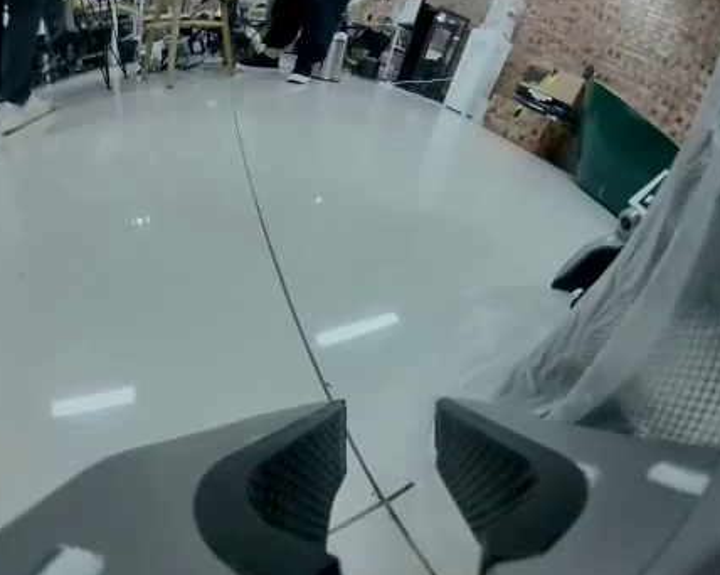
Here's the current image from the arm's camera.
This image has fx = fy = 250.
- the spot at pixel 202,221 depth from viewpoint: 0.27 metres
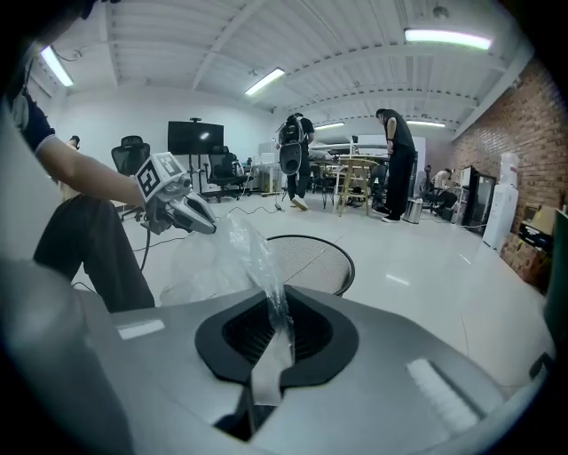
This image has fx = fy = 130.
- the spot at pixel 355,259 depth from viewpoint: 0.72 metres
